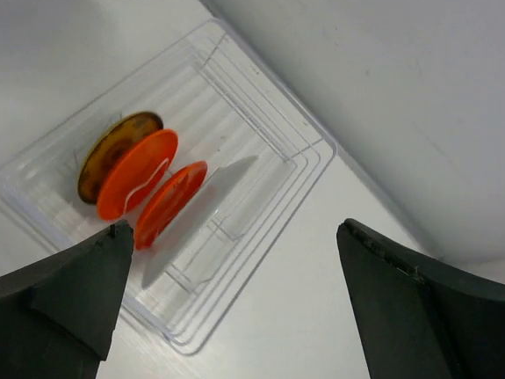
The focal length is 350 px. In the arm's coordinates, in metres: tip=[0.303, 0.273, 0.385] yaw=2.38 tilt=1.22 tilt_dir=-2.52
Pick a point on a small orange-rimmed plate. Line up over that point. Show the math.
Small orange-rimmed plate: pixel (140, 170)
Spot straight below the gripper: (110, 273)
Error right in the picture ≈ 0.009 m
Error up in the picture ≈ 0.116 m
Picture right, in the arm's axes = (cos(yaw), sin(yaw)) = (cos(2.38), sin(2.38)) = (-0.724, 0.690)
Picture up, in the arm's axes = (-sin(yaw), cos(yaw)) = (-0.690, -0.724)
Move = error right · picture right + error up · picture up = 0.009 · (-0.724, 0.690) + 0.116 · (-0.690, -0.724) = (-0.087, -0.078) m
New position = tip + move = (0.303, 0.273) + (-0.087, -0.078) = (0.216, 0.195) m
Distance to move = √((-0.087)² + (-0.078)²) = 0.117 m
Lined up before moving (within 0.02 m)? 0.117 ≥ 0.02, so no
